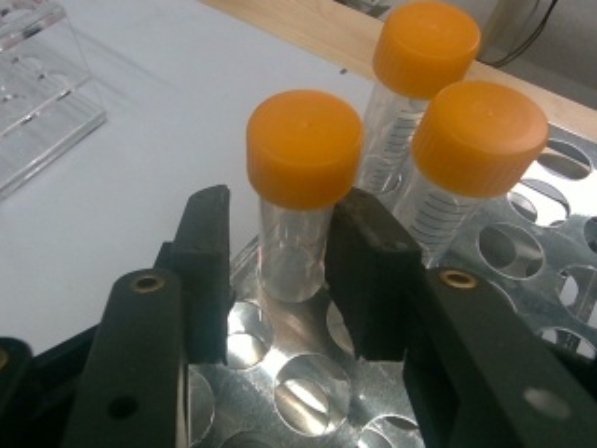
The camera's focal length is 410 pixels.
the smooth orange screw cap located at (478,140) width (real): 20 millimetres
camera range to the smooth orange screw cap located at (478,140): 71 millimetres
